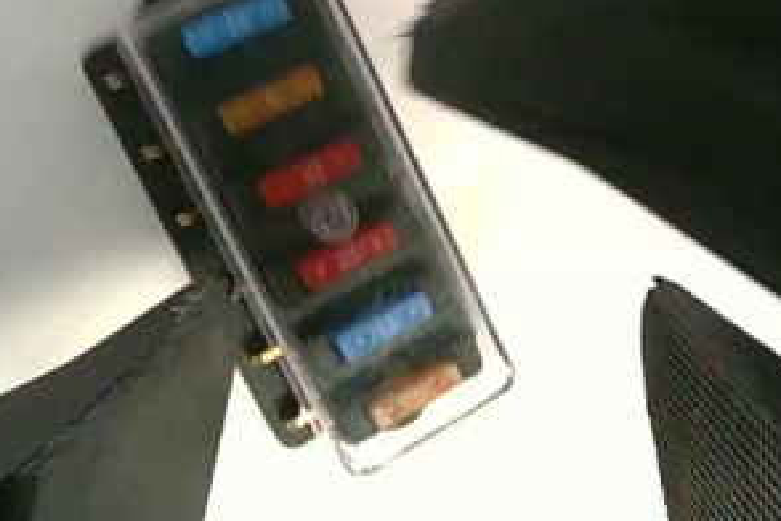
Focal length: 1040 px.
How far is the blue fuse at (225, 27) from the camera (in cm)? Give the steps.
Real size ≈ 2.0 cm
Edge pixels: (184, 45), (286, 1)
Apparent size = √((286 − 184)² + (45 − 1)²) = 111 px
Depth = focal length × real size ÷ apparent size = 1040 × 2.0 ÷ 111 = 18.7 cm
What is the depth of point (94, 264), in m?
0.213
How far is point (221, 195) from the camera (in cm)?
19.1
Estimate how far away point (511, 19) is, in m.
0.134
